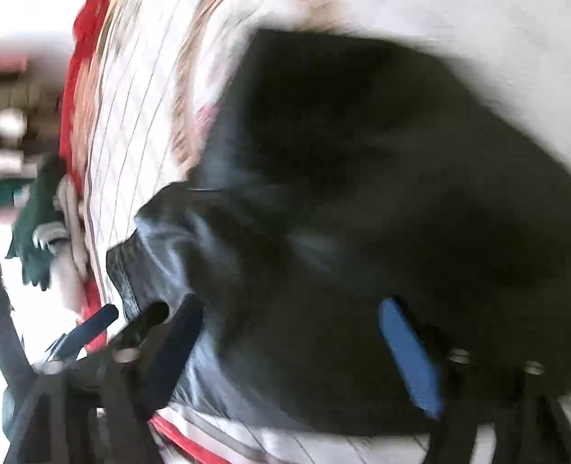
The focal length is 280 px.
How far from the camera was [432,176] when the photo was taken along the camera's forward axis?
97 mm

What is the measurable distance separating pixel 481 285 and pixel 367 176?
6.6 centimetres

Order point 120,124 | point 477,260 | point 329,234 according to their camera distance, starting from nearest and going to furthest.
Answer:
point 477,260 < point 329,234 < point 120,124

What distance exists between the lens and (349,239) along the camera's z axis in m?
0.12

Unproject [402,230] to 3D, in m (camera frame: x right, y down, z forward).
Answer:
(0.046, 0.000, 0.105)

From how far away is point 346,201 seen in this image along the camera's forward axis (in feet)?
0.39

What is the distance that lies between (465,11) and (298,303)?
16.7 centimetres

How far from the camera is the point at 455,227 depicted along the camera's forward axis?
3.63 inches

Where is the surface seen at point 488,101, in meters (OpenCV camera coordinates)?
(0.084, -0.054, 0.085)

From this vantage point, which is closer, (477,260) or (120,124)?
(477,260)

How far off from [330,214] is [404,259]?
3.8 centimetres

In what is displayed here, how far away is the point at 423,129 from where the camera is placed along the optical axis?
9.7cm

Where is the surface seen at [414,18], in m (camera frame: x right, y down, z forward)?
(0.062, -0.103, 0.096)

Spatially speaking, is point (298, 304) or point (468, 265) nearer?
point (468, 265)

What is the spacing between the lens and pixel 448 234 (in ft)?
0.31

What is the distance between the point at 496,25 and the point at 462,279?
11.7 cm

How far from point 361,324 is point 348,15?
0.515ft

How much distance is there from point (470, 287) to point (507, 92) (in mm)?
84

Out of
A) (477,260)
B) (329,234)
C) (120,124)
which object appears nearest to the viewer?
(477,260)

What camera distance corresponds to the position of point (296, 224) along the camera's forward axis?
0.437 feet

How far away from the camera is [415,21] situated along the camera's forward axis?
0.10m

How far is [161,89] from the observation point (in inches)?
8.54
